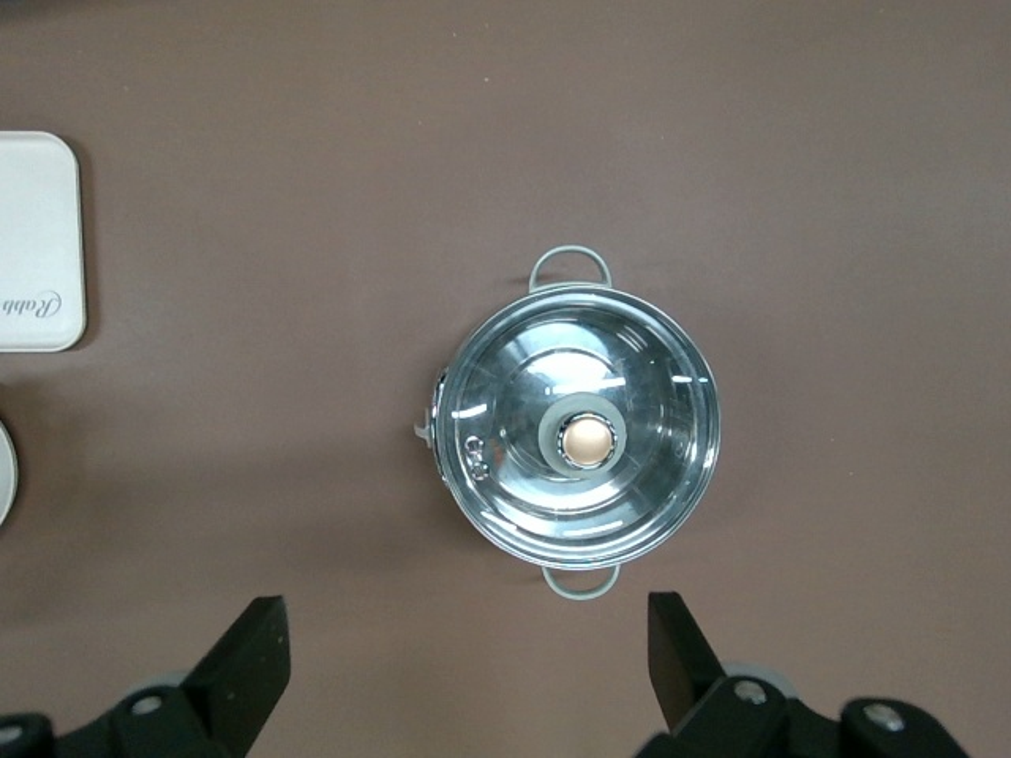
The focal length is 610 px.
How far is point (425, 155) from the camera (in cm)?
62.5
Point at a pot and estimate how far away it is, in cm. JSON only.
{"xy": [571, 430], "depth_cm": 48.3}
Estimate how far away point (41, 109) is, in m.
0.615
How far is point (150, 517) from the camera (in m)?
0.644
